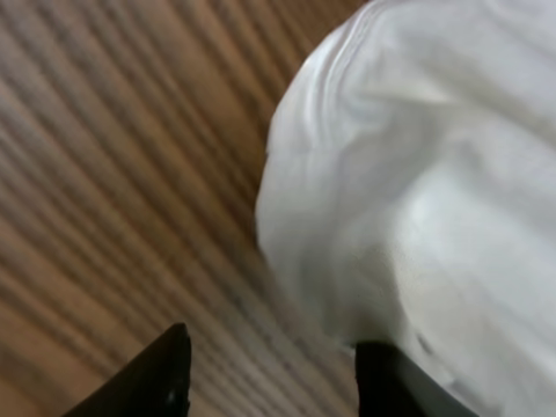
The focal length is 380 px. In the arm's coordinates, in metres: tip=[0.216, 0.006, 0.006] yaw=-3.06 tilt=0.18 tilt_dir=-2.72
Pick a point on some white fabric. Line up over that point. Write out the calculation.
White fabric: at (452, 202)
Going straight down, the gripper lands at: (262, 295)
Gap right in the image ≈ 0.056 m
Gap up in the image ≈ 0.027 m
Image right, in the arm's axes = (cos(yaw), sin(yaw)) = (cos(-3.06), sin(-3.06)) = (-0.997, -0.082)
Image up, in the arm's axes = (-sin(yaw), cos(yaw)) = (0.082, -0.997)
Move = gap right × image right + gap up × image up = 0.056 × (-0.997, -0.082) + 0.027 × (0.082, -0.997) = (-0.054, -0.032) m
New position = tip + move = (0.216, 0.006) + (-0.054, -0.032) = (0.162, -0.026) m
Distance to move = √((-0.054)² + (-0.032)²) = 0.063 m
Lined up before the move (within 0.02 m)? 0.063 ≥ 0.02, so no
